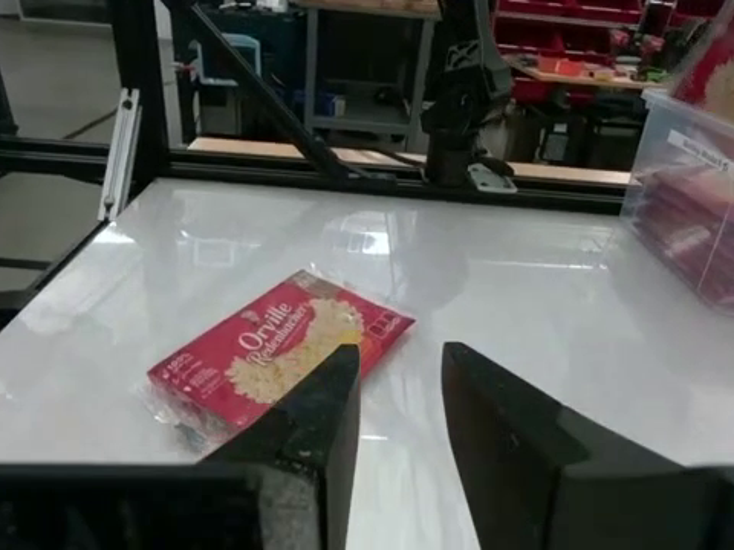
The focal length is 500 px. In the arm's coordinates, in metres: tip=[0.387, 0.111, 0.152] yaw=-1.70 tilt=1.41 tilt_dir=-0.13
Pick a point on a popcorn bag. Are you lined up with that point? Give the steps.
Popcorn bag: pixel (228, 375)
Where the gripper would land, going straight down: below the image
Error right in the image: about -0.081 m
Error up in the image: about 0.144 m
Image right, in the arm's axes = (cos(yaw), sin(yaw)) = (cos(-1.70), sin(-1.70)) = (-0.129, -0.992)
Image up, in the arm's axes = (-sin(yaw), cos(yaw)) = (0.992, -0.129)
Move = error right * image right + error up * image up = -0.081 * (-0.129, -0.992) + 0.144 * (0.992, -0.129) = (0.153, 0.062) m
New position = tip + move = (0.387, 0.111) + (0.153, 0.062) = (0.540, 0.173) m
Length of the move = sqrt(0.153^2 + 0.062^2) = 0.165 m
Lined up (within 0.02 m)? 0.165 >= 0.02, so no
